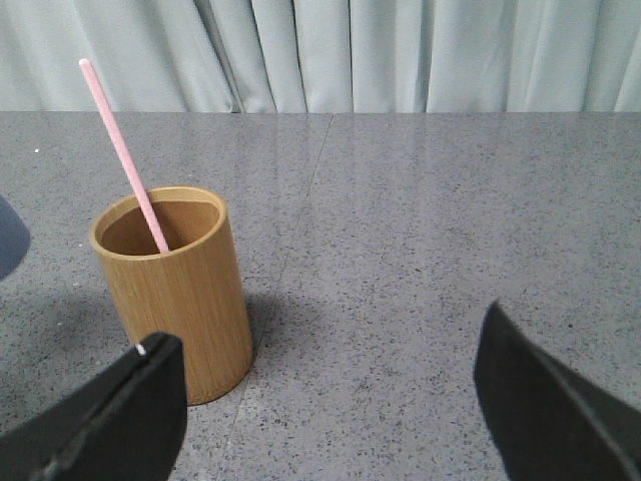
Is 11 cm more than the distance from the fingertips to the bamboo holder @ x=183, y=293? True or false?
False

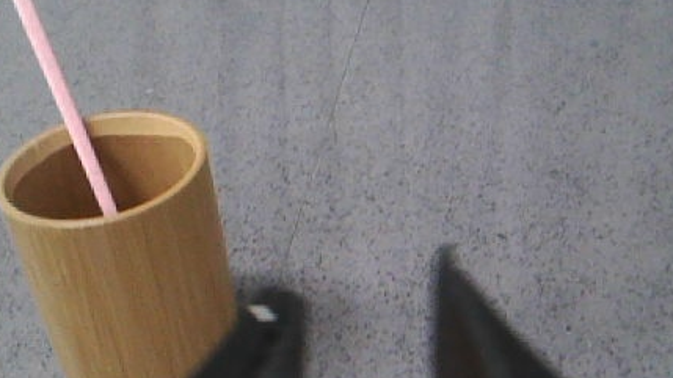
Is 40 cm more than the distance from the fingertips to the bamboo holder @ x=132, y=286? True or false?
True

